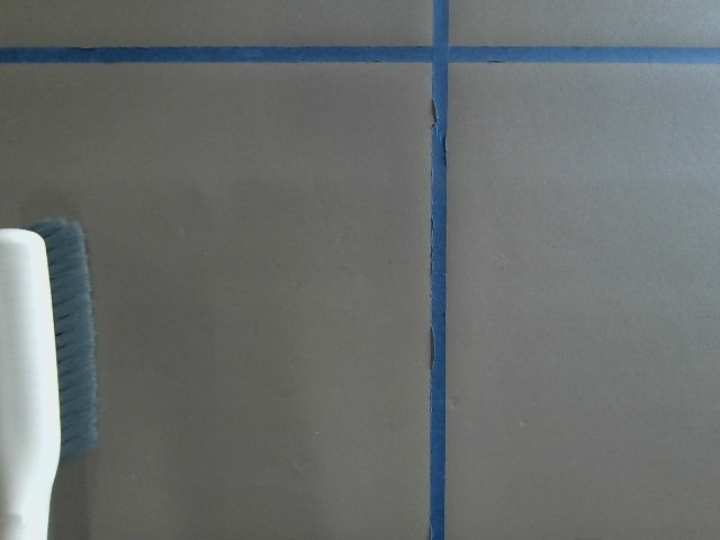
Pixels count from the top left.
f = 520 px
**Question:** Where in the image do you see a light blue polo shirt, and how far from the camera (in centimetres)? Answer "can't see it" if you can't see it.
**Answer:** can't see it

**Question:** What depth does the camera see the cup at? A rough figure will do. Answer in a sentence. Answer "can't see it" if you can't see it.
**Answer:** can't see it

